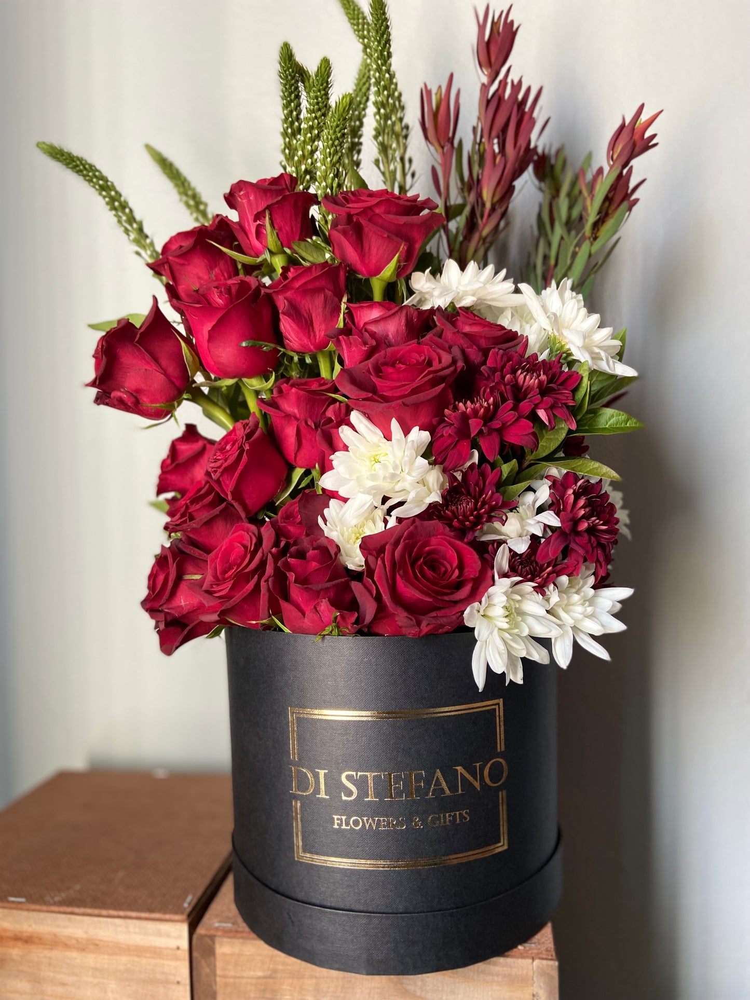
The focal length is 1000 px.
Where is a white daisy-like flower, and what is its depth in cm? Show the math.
Position in the image: (508, 626)
Endpoints: (506, 545), (506, 683)
Span in the image = 683 − 545 = 138 px
Physical span ≈ 7.3 cm
Distance = focal length × physical span / span in the image = 1000 × 7.3 / 138 = 52.9 cm
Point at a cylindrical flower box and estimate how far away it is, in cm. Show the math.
Position in the image: (391, 799)
Endpoints: (232, 628), (520, 940)
Span in the image = √((520 − 232)² + (940 − 628)²) = 425 px
Physical span ≈ 23.9 cm
Distance = focal length × physical span / span in the image = 1000 × 23.9 / 425 = 56.2 cm
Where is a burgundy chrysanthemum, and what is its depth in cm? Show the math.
Position in the image: (580, 526)
Endpoints: (578, 476), (579, 572)
Span in the image = √((579 − 578)² + (572 − 476)²) = 96 px
Physical span ≈ 5.1 cm
Distance = focal length × physical span / span in the image = 1000 × 5.1 / 96 = 53.1 cm
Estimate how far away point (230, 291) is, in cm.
56.1
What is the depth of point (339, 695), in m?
0.555
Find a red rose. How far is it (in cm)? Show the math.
Position in the image: (422, 578)
Endpoints: (365, 572), (491, 585)
Span in the image = √((491 − 365)² + (585 − 572)²) = 127 px
Physical span ≈ 6.6 cm
Distance = focal length × physical span / span in the image = 1000 × 6.6 / 127 = 52.0 cm
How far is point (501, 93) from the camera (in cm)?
65.7
